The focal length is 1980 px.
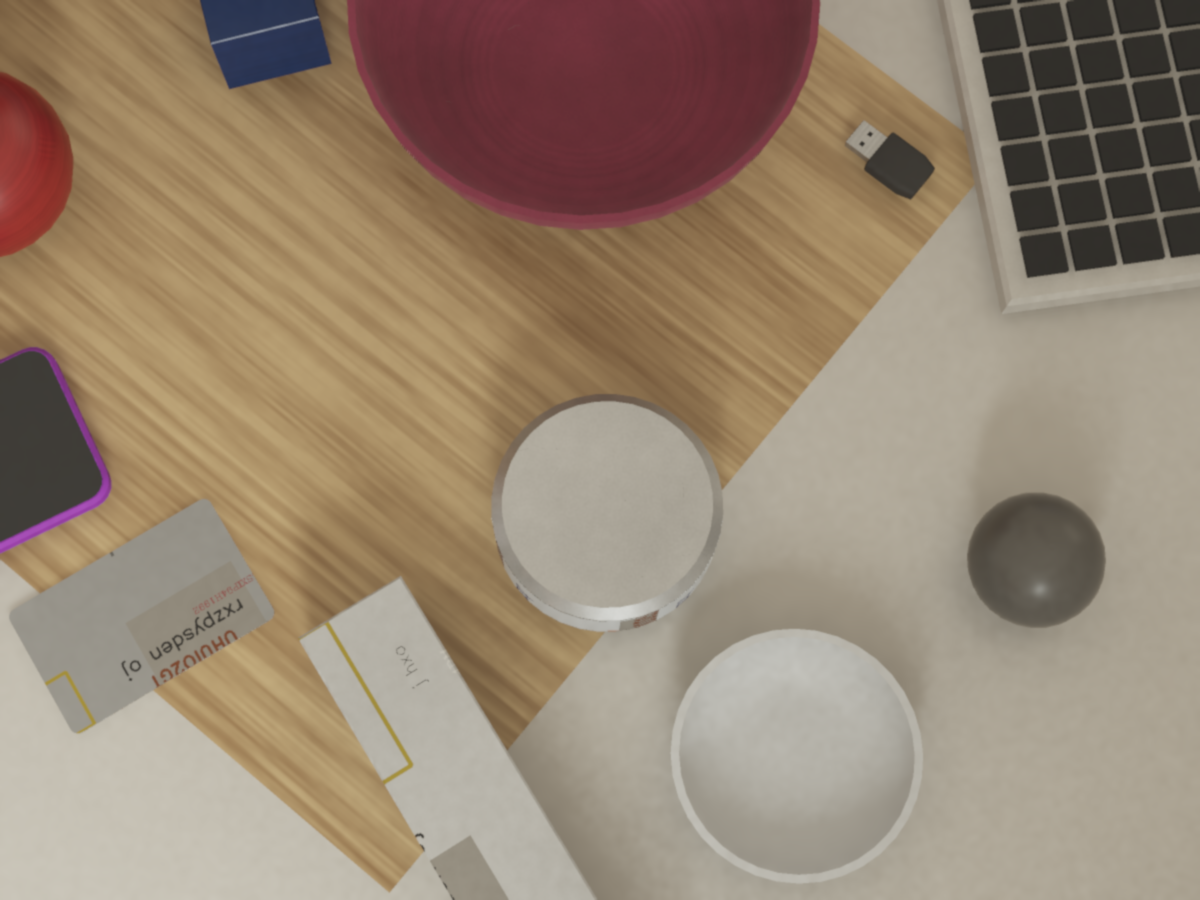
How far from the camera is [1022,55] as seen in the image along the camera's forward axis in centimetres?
78.4

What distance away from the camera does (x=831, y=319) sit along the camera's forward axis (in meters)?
0.775

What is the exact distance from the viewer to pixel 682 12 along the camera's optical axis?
0.798 m

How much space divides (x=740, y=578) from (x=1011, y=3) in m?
0.257

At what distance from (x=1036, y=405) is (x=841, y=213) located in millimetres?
108

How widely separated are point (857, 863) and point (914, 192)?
0.859 ft

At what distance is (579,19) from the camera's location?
0.799m

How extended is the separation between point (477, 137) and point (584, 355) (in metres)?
0.097

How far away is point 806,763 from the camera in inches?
28.74

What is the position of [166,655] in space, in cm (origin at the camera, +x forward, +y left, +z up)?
(73.9, 16.2, -7.7)

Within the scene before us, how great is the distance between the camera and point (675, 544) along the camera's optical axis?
0.717 metres

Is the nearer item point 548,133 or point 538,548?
point 538,548

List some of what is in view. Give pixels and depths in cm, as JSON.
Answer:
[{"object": "can", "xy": [606, 512], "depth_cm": 71.9}, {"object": "card", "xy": [141, 615], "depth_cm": 74.2}]

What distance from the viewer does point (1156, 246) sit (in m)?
0.766

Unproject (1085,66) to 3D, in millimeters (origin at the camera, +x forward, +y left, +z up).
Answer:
(783, -192, 152)

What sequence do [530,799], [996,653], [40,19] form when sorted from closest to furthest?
[530,799] → [996,653] → [40,19]

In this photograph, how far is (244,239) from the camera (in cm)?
77.9

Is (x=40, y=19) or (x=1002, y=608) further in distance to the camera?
(x=40, y=19)
